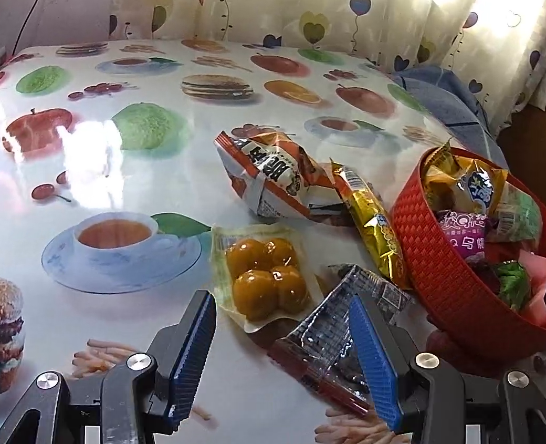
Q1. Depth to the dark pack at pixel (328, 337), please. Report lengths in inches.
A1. 6.6

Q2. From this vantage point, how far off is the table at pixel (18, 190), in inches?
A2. 7.9

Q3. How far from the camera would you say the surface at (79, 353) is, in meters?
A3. 0.142

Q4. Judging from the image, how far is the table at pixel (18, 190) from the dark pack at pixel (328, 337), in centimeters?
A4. 25.4

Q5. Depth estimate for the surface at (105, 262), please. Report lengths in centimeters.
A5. 18.5

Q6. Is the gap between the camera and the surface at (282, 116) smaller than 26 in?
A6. Yes.

